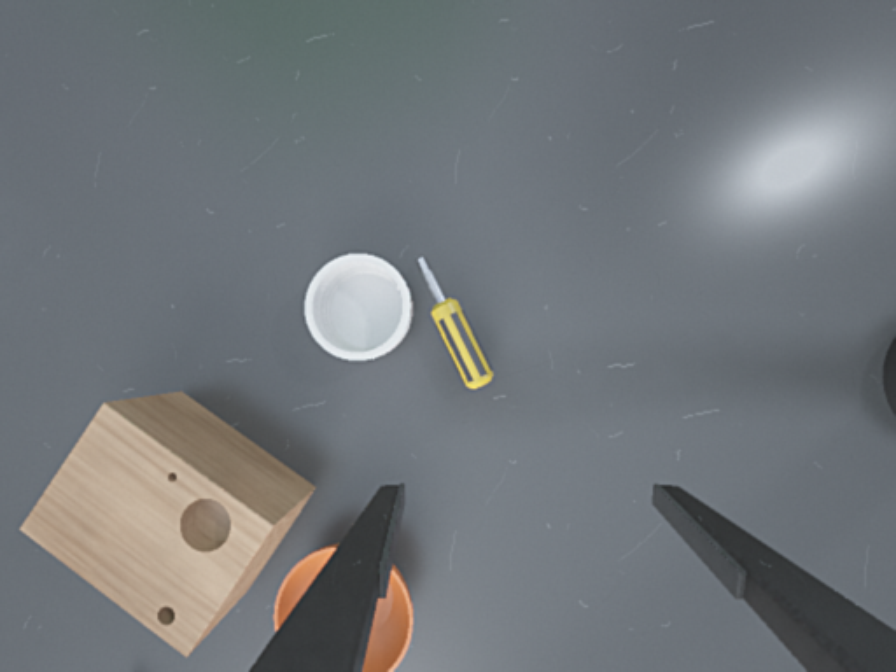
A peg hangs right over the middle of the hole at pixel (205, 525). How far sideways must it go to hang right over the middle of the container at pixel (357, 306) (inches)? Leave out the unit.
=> 5.4
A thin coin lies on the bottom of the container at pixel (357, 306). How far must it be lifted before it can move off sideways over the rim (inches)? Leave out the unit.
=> 0.9
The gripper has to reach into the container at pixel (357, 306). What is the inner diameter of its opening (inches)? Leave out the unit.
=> 2.2
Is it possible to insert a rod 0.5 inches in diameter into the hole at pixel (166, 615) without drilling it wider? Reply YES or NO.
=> NO
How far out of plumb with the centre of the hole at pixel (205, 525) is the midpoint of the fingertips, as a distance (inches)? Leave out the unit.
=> 6.4
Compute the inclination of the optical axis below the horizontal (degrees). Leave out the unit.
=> 86
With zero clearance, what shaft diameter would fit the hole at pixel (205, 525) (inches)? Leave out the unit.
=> 1.1
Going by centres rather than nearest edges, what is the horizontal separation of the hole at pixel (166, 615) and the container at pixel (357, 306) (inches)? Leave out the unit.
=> 7.4
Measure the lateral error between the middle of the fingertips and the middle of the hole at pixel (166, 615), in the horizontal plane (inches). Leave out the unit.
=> 7.9
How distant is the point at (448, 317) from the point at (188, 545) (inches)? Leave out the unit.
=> 7.3
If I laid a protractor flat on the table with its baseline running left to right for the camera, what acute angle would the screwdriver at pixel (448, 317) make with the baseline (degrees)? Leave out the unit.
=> 64
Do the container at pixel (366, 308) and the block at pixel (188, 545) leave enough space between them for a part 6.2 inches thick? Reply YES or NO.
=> NO
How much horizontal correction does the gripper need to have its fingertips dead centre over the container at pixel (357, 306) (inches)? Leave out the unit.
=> 4.1
